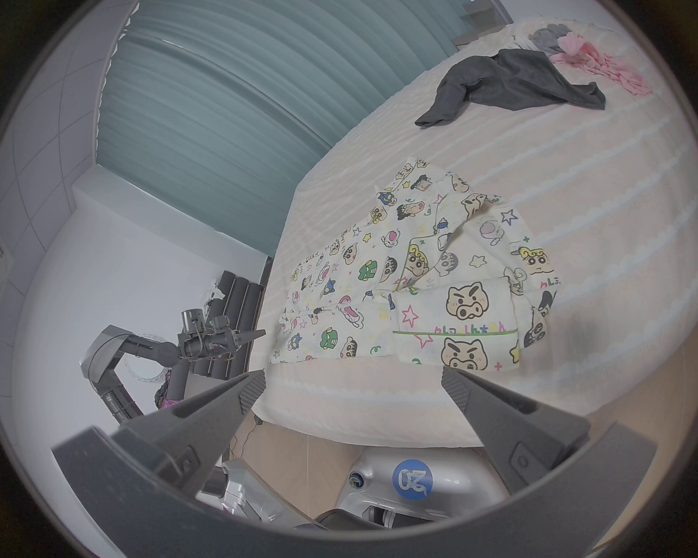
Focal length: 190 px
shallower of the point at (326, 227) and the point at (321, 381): The point at (321, 381)
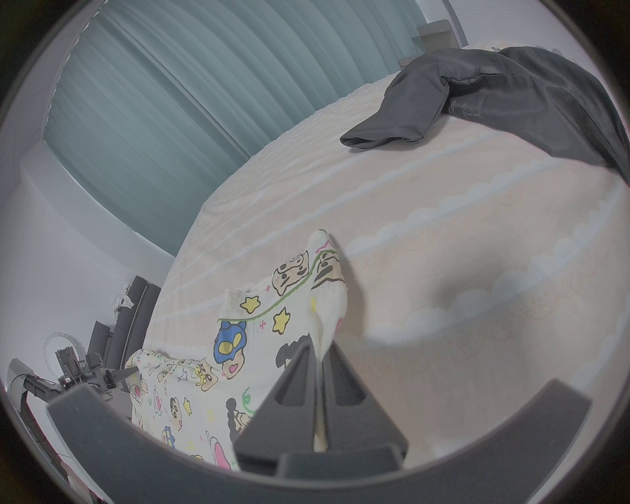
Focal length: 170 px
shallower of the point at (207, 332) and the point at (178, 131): The point at (207, 332)
